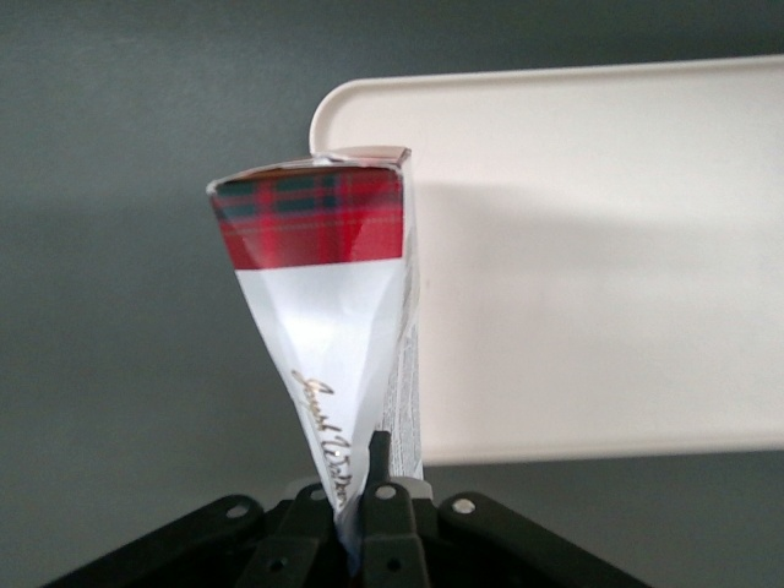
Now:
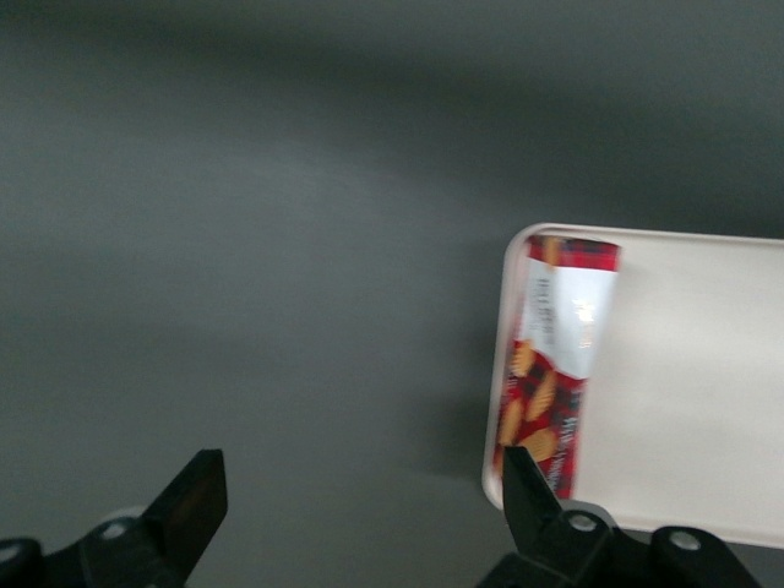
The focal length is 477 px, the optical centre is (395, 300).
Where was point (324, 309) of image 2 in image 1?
[95, 246]
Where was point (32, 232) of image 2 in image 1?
out of view
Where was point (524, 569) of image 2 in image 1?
on the gripper
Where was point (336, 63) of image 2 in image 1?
out of view
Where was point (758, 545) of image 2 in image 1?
[665, 447]
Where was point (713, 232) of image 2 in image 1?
[590, 66]
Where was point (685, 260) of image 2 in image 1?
[556, 112]
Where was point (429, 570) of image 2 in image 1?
hidden
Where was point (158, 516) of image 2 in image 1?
on the gripper
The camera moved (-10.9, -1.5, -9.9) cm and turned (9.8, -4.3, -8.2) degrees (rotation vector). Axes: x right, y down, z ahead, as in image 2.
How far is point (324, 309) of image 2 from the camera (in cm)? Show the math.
Match in image 1: (95, 246)
Lens distortion: small
With the camera's turn undone = (95, 246) rotated by (-9.8, 4.3, 8.2) degrees = (150, 291)
Disparity in x = 150 - 324 = -174 px
Pixels from centre = 150 - 395 = -245 px
Depth = (focal length * move right - pixels from centre * move ahead) / disparity = (477 * (-10.9) - (-245) * (-9.9)) / (-174) = (-5199.3 - 2425.5) / (-174) = -7624.8 / (-174) = 43.8 cm
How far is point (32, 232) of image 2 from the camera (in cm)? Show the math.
Match in image 1: out of view, so can't triangulate
Depth by eye ≈ 45.4 cm
